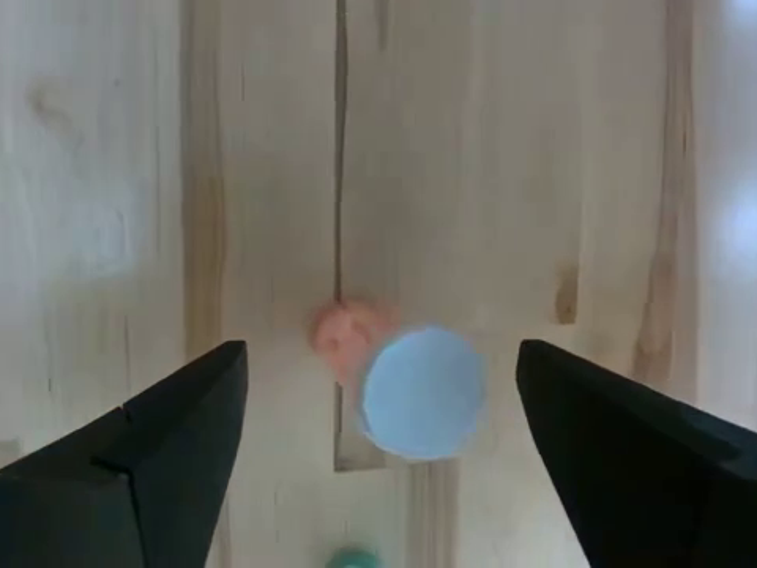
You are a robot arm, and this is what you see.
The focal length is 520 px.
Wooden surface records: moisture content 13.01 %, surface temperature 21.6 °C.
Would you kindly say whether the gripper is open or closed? It is open.
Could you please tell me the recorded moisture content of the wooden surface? The recorded moisture content of the wooden surface is 13.01 %.
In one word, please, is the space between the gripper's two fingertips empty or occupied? Occupied
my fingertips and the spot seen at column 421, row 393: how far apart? ~0.011 m
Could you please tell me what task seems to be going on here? The gripper seems to be positioned to pick up a small object from a wooden surface.
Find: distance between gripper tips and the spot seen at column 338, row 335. ~0.051 m
